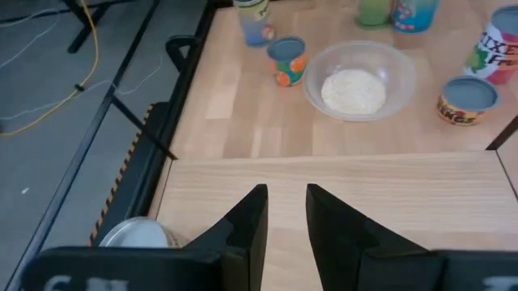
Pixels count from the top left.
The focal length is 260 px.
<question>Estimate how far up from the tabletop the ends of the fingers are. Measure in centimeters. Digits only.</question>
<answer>19.5</answer>
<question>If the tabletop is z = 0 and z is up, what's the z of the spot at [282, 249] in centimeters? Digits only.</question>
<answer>0.0</answer>
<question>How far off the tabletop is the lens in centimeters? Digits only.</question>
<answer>29.8</answer>
